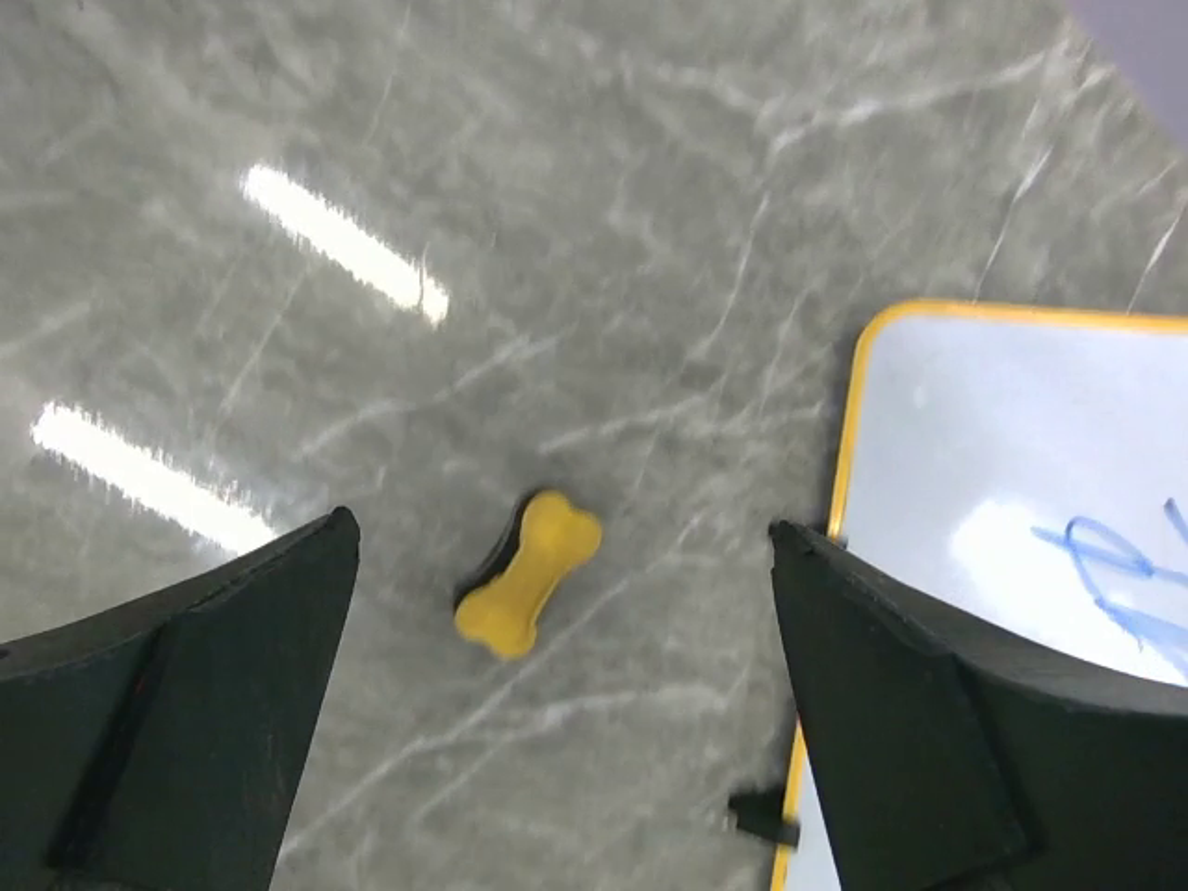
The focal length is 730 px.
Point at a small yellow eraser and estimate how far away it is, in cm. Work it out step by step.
Location: (559, 537)
Opposite edges: (481, 642), (573, 505)
Size in pixels = sqrt((573 - 481)**2 + (642 - 505)**2) = 165 px
Real size ~ 7.2 cm
Distance = focal length * real size / size in pixels = 730 * 7.2 / 165 = 31.9 cm
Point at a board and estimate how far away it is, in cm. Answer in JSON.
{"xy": [1012, 481], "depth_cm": 31.5}
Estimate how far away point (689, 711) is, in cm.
37.0
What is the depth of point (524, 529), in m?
0.315
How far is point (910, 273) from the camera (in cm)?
36.6
